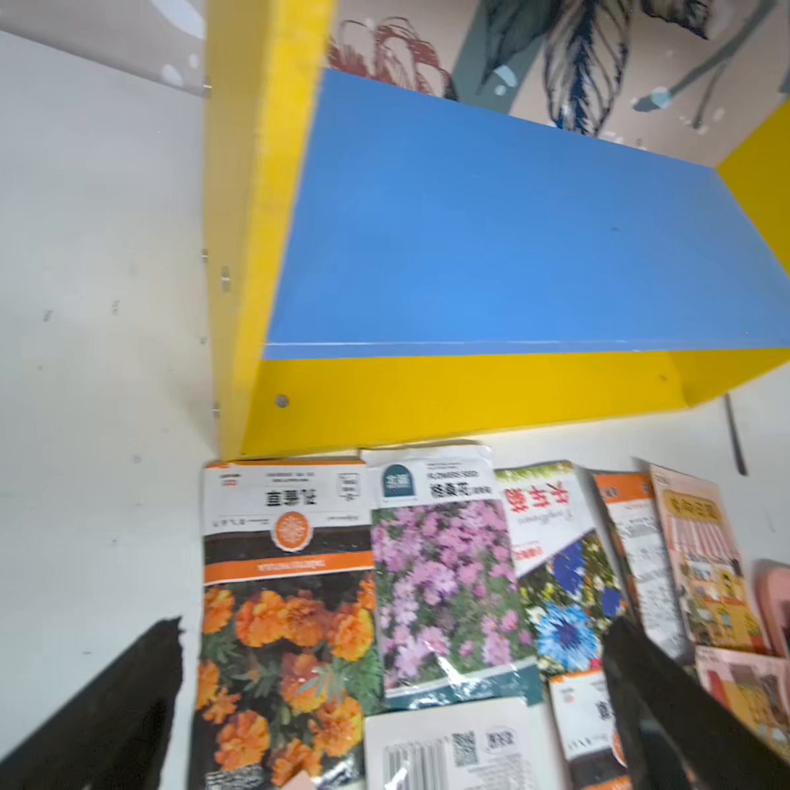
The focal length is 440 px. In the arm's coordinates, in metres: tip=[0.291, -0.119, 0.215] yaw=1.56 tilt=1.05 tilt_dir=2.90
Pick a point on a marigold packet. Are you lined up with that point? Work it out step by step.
Marigold packet: pixel (289, 686)
Where the gripper would land if lowered vertically: (265, 656)
Offset right in the picture: about 0.016 m
Offset up in the picture: about -0.014 m
Picture right, in the arm's axes = (cos(yaw), sin(yaw)) = (cos(1.56), sin(1.56)) = (0.011, 1.000)
Picture up, in the arm's axes = (-sin(yaw), cos(yaw)) = (-1.000, 0.011)
Move = offset right * picture right + offset up * picture up = 0.016 * (0.011, 1.000) + (-0.014) * (-1.000, 0.011) = (0.014, 0.016) m
Goal = tip + move = (0.291, -0.119) + (0.014, 0.016) = (0.305, -0.103) m
Length of the move = sqrt(0.014^2 + 0.016^2) = 0.021 m
Lined up (within 0.02 m)? 0.021 >= 0.02, so no
